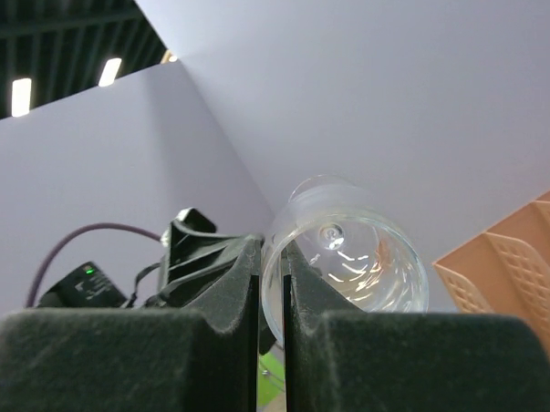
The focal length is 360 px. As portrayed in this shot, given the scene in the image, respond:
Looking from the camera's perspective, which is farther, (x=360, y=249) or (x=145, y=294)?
(x=145, y=294)

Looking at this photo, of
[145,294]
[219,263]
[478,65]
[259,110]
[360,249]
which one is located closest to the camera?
[360,249]

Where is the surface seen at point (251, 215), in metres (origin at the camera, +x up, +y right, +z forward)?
(-0.028, -0.070, 1.060)

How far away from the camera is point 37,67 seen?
2578 mm

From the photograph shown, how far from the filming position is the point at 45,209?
793 mm

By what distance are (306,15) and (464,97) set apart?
34.7 centimetres

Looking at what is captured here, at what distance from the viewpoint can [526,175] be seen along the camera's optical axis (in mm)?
591

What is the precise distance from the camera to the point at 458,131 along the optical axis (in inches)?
24.91

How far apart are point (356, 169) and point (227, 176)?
39.7cm

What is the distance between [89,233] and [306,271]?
836 millimetres

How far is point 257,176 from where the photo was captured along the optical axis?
3.527 feet

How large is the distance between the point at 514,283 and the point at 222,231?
708 mm

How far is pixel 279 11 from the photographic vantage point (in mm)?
755

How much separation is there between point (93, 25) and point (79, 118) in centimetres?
219.0

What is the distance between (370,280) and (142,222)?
82.1 centimetres

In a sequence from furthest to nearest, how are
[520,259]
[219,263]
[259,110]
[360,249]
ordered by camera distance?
[259,110]
[520,259]
[219,263]
[360,249]

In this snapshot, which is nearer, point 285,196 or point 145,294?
point 145,294

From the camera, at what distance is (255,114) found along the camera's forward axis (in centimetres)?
95.5

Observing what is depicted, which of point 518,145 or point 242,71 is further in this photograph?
point 242,71

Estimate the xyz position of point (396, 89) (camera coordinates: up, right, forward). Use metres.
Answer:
(0.219, 0.228, 0.672)

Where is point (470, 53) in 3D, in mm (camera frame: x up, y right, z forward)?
(242, 309, 563)

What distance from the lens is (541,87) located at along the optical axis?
52.4 centimetres

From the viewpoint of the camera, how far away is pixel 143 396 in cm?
3.0
